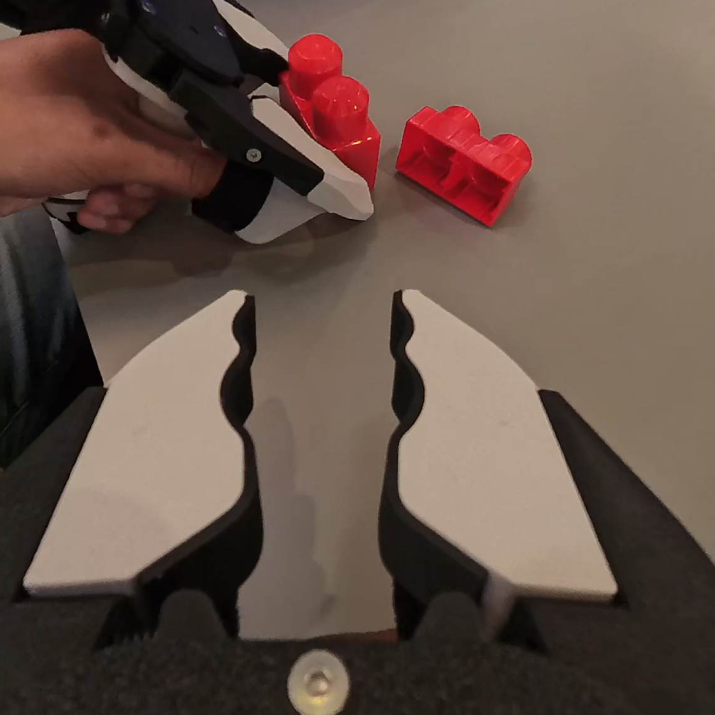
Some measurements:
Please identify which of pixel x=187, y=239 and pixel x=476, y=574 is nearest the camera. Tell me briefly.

Pixel x=476, y=574, I think.

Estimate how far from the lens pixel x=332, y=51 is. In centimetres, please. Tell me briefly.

Approximately 23.8 centimeters.

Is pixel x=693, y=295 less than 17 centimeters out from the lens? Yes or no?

no

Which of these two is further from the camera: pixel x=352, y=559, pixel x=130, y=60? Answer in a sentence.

My answer is pixel x=352, y=559.

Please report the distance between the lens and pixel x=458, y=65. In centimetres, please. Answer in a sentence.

I'd estimate 32.2 centimeters.

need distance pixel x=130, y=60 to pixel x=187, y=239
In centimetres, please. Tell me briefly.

About 10.9 centimeters apart.

